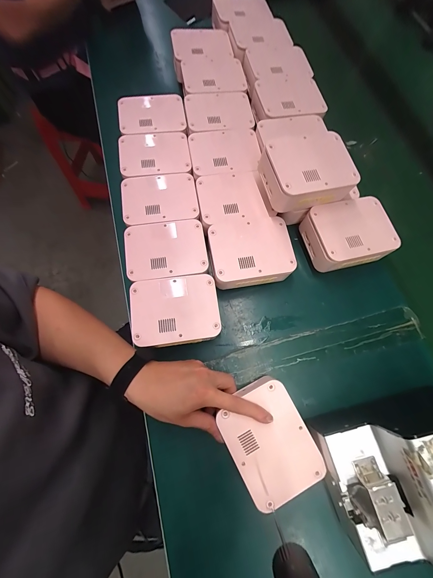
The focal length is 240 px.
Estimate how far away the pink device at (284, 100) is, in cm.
48.0
